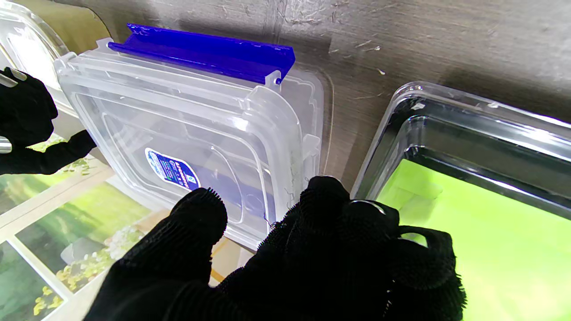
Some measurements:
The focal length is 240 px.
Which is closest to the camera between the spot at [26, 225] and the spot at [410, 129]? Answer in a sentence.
The spot at [410, 129] is closest.
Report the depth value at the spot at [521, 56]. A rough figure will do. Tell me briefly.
Close to 11cm.
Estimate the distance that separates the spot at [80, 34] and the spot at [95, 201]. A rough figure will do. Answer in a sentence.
I get 36cm.
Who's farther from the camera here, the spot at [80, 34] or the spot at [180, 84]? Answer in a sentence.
I'd go with the spot at [80, 34].
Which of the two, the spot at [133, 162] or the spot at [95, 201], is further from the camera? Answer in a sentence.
The spot at [95, 201] is deeper.
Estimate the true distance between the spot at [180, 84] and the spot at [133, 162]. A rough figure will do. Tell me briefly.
About 12cm, straight-line.
